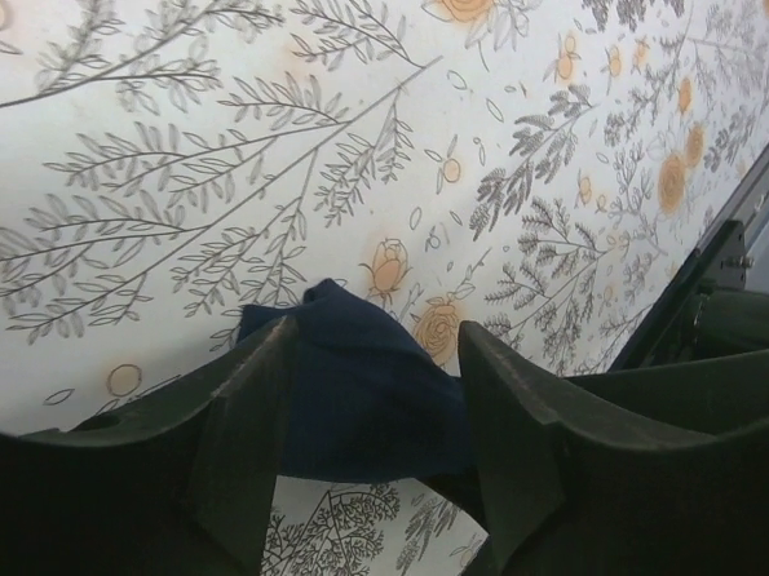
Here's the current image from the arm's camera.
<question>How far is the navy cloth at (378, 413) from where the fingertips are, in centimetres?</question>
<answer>2.8 centimetres</answer>
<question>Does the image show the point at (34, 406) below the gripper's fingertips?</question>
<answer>yes</answer>
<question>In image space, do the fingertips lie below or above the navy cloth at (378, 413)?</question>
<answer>above</answer>
